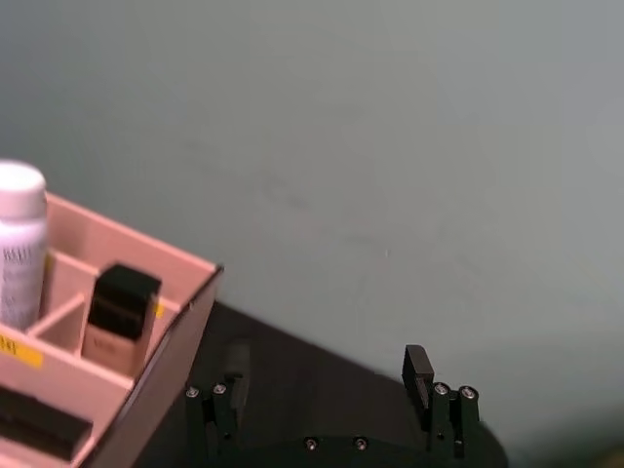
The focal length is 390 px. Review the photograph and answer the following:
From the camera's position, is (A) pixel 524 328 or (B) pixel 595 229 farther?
(A) pixel 524 328

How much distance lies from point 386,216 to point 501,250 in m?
0.14

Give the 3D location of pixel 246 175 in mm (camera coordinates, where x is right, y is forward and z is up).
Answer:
(-76, 465, 71)

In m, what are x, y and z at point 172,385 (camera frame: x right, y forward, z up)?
(-0.115, 0.321, -0.127)

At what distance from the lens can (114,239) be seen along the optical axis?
1.088 ft

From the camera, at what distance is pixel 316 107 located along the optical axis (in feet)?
1.39

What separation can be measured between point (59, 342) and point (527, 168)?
460mm

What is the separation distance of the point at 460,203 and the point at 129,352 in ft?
1.18

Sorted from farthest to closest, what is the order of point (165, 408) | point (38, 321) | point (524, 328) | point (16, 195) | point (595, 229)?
point (524, 328)
point (595, 229)
point (165, 408)
point (38, 321)
point (16, 195)

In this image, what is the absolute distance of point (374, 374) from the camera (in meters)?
0.50

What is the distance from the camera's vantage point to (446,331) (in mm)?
489

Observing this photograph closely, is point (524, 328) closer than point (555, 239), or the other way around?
point (555, 239)

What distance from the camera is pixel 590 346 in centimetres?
46.3

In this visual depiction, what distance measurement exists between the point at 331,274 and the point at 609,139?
1.081ft

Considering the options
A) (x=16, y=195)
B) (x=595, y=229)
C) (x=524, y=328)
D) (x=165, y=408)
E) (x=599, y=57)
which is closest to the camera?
(x=16, y=195)

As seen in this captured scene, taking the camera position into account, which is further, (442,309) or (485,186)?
(442,309)

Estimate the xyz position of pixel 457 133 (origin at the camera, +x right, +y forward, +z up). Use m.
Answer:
(0.158, 0.408, 0.108)

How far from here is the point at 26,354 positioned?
0.777 feet

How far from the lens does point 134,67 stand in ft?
1.46

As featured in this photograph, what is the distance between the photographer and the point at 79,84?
1.513 ft

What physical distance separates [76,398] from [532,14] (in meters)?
0.49

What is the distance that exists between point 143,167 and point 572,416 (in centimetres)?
64.3

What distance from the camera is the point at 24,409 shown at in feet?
0.78
